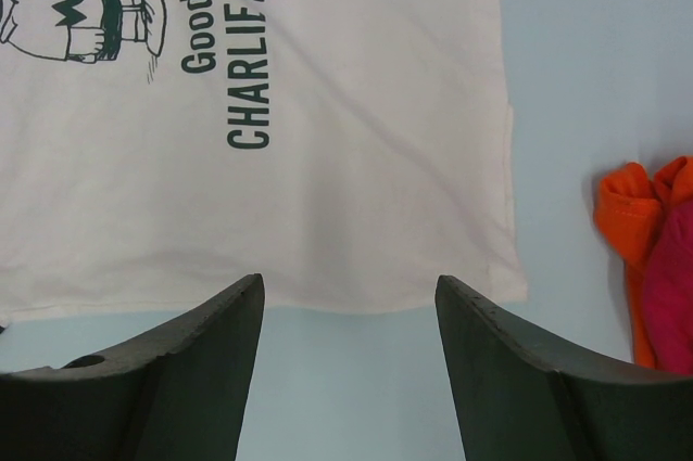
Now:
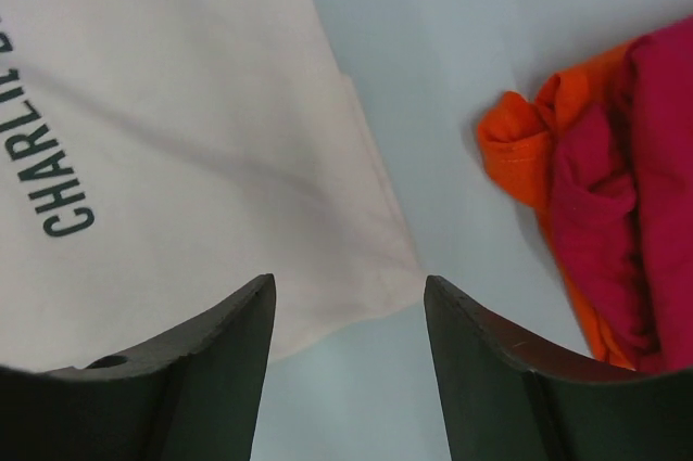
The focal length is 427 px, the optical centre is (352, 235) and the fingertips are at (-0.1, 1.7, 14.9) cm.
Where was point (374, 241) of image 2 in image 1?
[488, 242]
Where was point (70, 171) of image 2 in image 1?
[265, 101]
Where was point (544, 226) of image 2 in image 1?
[632, 282]
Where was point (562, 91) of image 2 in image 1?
[684, 172]
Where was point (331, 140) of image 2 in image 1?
[481, 149]
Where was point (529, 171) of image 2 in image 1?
[637, 228]
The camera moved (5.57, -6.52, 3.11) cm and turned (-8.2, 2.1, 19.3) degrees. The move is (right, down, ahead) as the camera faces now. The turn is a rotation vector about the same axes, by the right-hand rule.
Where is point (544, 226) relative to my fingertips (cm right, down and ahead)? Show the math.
Match in image 1: (632, 282)
Lens distortion: small
With the camera's turn undone = (632, 282) rotated by (8.2, -2.1, -19.3) degrees = (603, 130)
Parallax in y = 130 - 226 = -96 px
Pixels from centre = 130 - 235 = -105 px
Depth = (focal length · move down - pixels from centre · move ahead) / parallax = (427 · (-6.52) - (-105) · 3.11) / (-96) = (-2784.04 - (-326.55)) / (-96) = -2457.49 / (-96) = 25.6 cm
Right of the camera = (x - centre x) · depth / focal length = (544 - 352) · 25.6 / 427 = 11.5 cm
Down from the camera = (y - centre y) · depth / focal length = (226 - 235) · 25.6 / 427 = -0.5 cm
Offset = (right, down, depth) - fingertips = (11.5, -0.5, 25.6) - (-0.1, 1.7, 14.9) = (11.6, -2.2, 10.7) cm
If I closed now, would that point be between the fingertips? no
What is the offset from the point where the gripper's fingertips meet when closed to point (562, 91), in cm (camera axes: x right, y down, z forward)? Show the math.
Match in image 1: (684, 172)
Lens distortion: small
With the camera's turn undone = (684, 172) rotated by (8.2, -2.1, -19.3) degrees = (625, 4)
Parallax in y = 4 - 91 = -87 px
Pixels from centre = 4 - 235 = -231 px
Depth = (focal length · move down - pixels from centre · move ahead) / parallax = (427 · (-6.52) - (-231) · 3.11) / (-87) = (-2784.04 - (-718.41)) / (-87) = -2065.63 / (-87) = 23.7 cm
Right of the camera ≈ 11.8 cm
Down from the camera ≈ -8.1 cm
Offset = (right, down, depth) - fingertips = (11.8, -8.1, 23.7) - (-0.1, 1.7, 14.9) = (11.9, -9.8, 8.8) cm
If I closed now, would that point be between the fingertips? no
